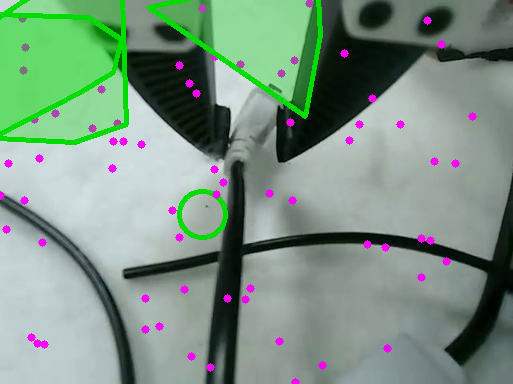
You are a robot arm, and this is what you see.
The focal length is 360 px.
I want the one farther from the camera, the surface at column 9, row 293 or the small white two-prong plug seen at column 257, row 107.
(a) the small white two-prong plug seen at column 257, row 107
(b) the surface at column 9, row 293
(a) the small white two-prong plug seen at column 257, row 107
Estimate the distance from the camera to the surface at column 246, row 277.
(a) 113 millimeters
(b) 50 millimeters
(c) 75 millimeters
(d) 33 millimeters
(a) 113 millimeters
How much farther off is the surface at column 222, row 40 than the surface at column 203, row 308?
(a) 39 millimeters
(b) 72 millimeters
(b) 72 millimeters
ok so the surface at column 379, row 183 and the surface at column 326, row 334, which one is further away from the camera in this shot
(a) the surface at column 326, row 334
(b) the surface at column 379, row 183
(b) the surface at column 379, row 183
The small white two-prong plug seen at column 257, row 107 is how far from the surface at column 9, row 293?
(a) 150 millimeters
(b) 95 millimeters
(b) 95 millimeters
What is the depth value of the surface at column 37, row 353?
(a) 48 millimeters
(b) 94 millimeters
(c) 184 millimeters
(b) 94 millimeters
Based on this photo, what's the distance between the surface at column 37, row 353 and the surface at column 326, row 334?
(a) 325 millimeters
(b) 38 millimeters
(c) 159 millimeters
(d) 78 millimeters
(d) 78 millimeters
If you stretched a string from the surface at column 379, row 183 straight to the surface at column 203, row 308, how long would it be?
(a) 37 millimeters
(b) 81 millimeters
(b) 81 millimeters
